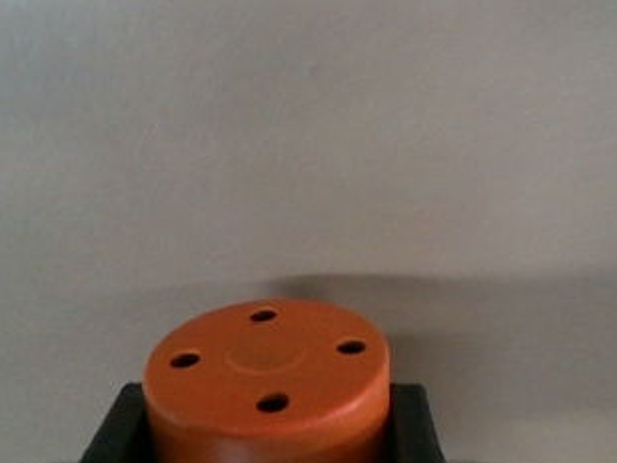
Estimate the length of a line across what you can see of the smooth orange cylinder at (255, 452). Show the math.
Actual size ≈ 3.9 cm
Opposite edges: (157, 456), (388, 448)
Size in the image = √((388 − 157)² + (456 − 448)²) = 231 px
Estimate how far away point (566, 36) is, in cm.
15.2
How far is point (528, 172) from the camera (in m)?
0.160
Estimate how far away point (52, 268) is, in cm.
17.8
